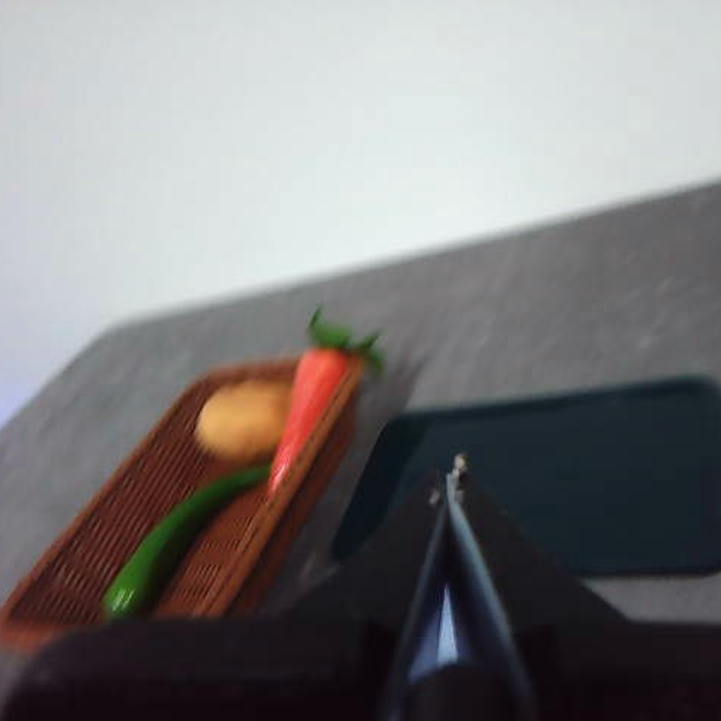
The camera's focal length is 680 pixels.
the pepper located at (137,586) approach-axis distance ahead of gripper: 26cm
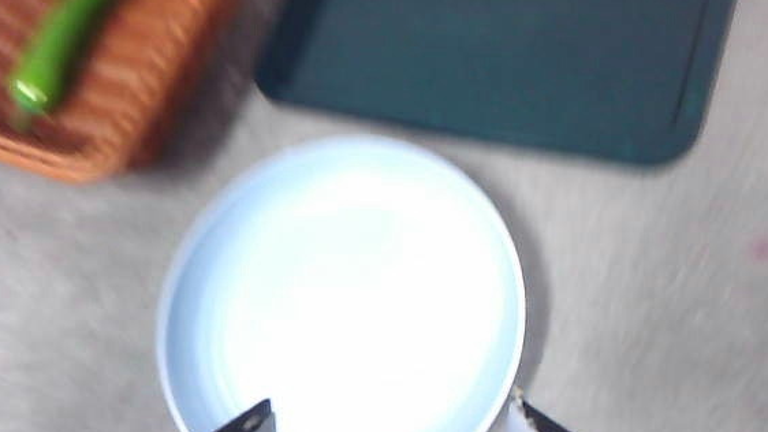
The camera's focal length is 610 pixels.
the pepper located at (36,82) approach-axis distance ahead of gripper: 30cm
